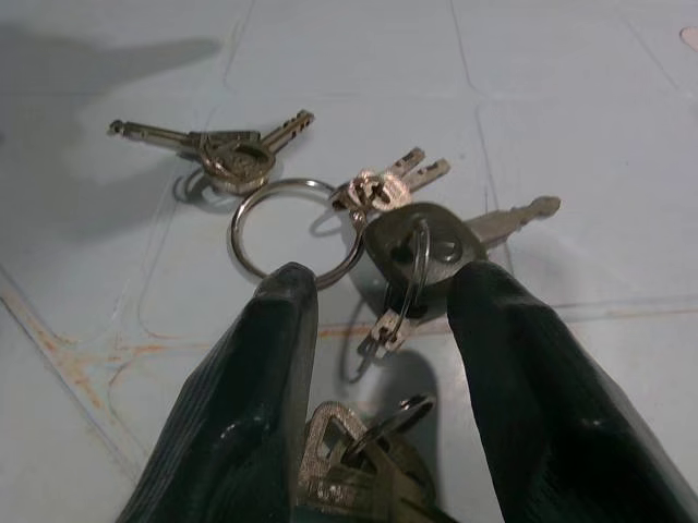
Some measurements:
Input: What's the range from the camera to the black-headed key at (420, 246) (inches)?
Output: 4.2 in.
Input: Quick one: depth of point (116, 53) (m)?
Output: 0.183 m.
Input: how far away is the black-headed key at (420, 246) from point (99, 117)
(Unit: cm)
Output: 13.0 cm.
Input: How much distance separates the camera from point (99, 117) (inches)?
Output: 6.4 in.
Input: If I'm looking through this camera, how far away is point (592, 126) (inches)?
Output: 6.7 in.
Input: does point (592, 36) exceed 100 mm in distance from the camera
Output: Yes.
